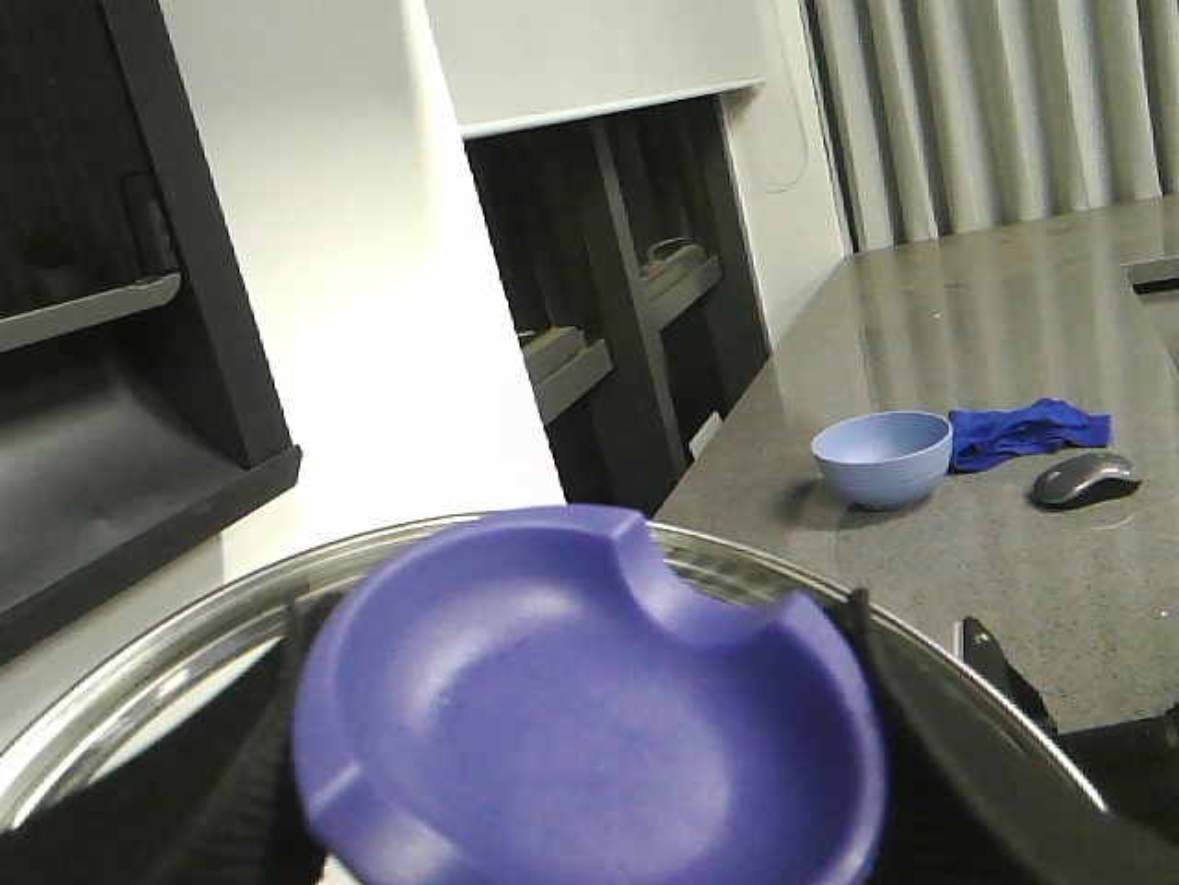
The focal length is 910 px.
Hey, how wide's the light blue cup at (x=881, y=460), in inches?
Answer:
5.2 in
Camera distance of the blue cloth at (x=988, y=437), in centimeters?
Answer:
102.4 cm
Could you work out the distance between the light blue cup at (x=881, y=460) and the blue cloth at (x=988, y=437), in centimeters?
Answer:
12.4 cm
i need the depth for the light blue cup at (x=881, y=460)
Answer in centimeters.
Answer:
101.6 cm
